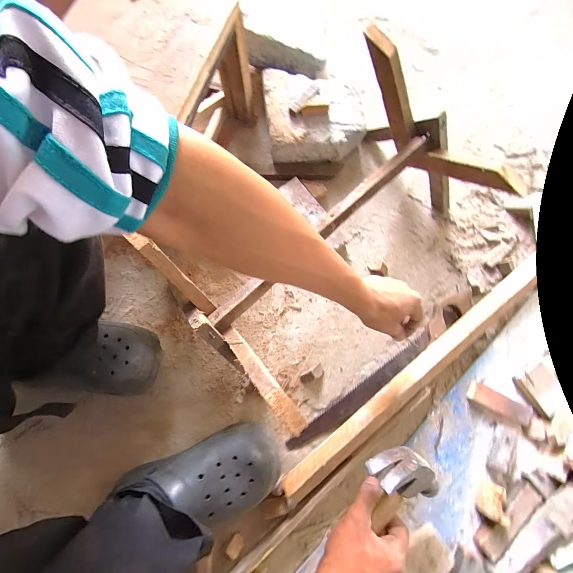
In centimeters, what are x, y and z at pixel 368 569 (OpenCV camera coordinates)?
(8.5, 29.4, 28.8)

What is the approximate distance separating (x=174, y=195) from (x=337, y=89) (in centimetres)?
56.2

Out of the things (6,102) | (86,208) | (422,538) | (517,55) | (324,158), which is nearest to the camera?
(6,102)

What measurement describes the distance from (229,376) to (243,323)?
98 mm

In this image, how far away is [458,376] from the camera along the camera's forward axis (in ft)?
1.694

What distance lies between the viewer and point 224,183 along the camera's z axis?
168mm

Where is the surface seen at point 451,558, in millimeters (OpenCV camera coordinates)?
(243, 399, 407)

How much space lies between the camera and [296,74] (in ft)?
1.912

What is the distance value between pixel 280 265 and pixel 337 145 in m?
0.427

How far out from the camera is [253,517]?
1.490 feet

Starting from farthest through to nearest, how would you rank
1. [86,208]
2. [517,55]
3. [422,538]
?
[517,55], [422,538], [86,208]

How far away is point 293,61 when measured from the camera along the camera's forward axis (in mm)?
610

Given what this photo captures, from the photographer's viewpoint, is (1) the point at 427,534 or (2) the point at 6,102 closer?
(2) the point at 6,102

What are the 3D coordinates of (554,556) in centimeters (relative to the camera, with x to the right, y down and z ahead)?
(40.0, 40.3, 41.3)

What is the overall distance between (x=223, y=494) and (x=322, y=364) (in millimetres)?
247

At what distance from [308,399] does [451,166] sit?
47.3 cm

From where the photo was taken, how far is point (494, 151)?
2.073ft

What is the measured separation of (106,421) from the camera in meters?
0.485

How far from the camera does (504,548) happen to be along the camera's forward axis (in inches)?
16.47

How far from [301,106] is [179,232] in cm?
49.4

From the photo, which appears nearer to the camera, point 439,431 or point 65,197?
point 65,197

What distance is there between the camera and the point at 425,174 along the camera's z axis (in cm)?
59.6

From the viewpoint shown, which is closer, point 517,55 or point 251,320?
point 251,320
